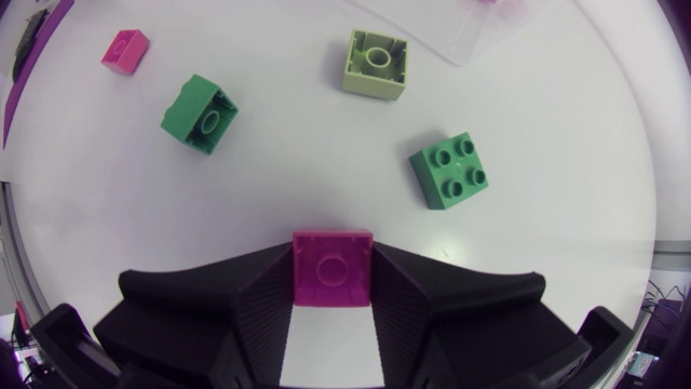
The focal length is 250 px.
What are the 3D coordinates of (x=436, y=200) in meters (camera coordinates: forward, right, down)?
(0.116, 0.051, 0.009)

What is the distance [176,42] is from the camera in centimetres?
13.3

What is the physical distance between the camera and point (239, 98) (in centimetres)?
13.0

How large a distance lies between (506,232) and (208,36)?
0.243 meters

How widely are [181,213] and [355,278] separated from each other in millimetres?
103

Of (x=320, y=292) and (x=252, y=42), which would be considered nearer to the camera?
(x=320, y=292)

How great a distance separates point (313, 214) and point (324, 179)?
19 millimetres

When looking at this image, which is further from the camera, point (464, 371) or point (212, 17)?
point (212, 17)

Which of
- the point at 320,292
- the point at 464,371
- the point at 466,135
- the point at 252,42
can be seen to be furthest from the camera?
the point at 252,42

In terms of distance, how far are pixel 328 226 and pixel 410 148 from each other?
62 millimetres

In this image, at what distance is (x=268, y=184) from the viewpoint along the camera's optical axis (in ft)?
0.412

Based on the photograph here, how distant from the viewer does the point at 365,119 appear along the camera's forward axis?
132 millimetres

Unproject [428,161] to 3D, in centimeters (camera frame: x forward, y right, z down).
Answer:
(11.3, 4.4, -1.0)

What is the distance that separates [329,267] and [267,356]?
0.043 meters

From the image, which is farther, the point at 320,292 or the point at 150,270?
the point at 150,270

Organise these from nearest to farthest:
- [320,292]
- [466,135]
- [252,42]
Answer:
[320,292], [466,135], [252,42]

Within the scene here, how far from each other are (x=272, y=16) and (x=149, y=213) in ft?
0.502

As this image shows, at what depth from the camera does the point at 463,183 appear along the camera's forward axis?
0.362 feet

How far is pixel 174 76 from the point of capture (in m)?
0.130

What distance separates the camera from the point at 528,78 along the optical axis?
0.475ft

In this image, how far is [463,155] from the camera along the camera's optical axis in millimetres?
111

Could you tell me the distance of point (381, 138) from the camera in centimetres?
13.1

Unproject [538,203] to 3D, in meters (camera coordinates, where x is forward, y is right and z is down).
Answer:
(0.133, 0.147, 0.016)
